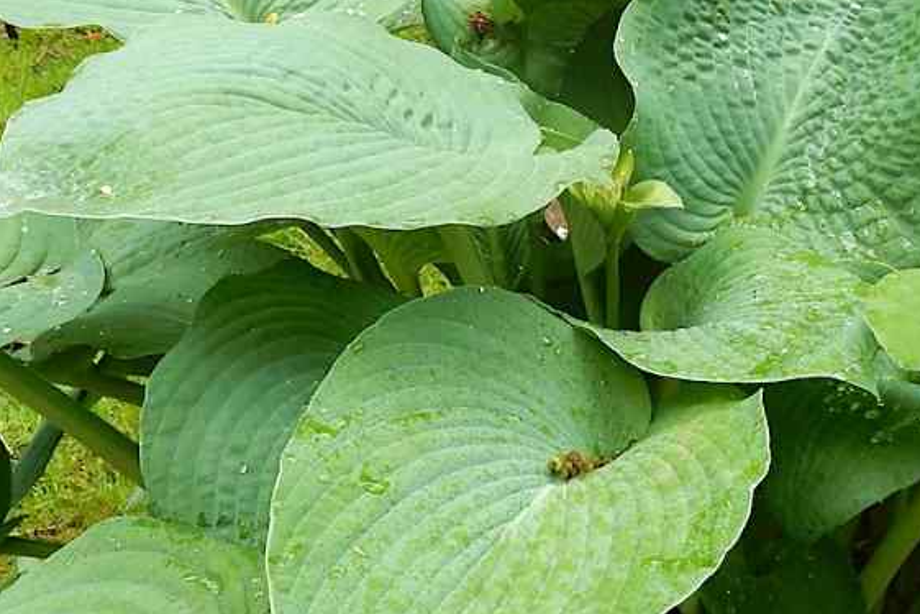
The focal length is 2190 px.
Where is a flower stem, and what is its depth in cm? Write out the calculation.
Location: (612, 281)
Opposite edges: (612, 329), (614, 235)
Apparent size = sqrt((614 - 612)^2 + (329 - 235)^2) = 94 px
True size: about 6.1 cm
Distance = focal length * true size / apparent size = 2190 * 6.1 / 94 = 142.1 cm
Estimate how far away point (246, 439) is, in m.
1.314
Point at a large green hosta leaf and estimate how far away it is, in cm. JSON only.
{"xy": [491, 521], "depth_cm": 121.6}
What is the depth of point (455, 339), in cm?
128.4
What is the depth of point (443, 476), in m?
1.231
